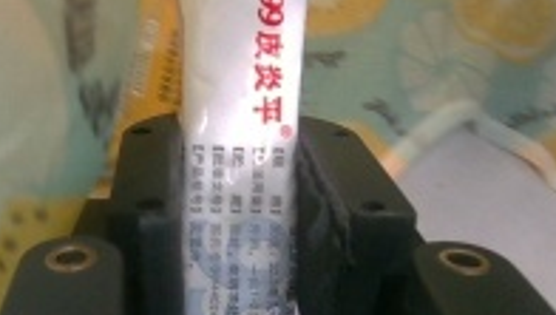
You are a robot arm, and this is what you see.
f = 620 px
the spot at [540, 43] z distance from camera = 240 mm
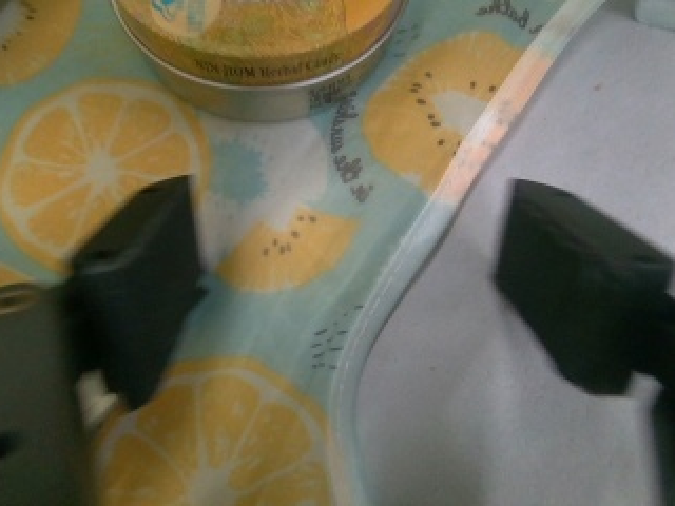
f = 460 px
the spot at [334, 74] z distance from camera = 101 mm
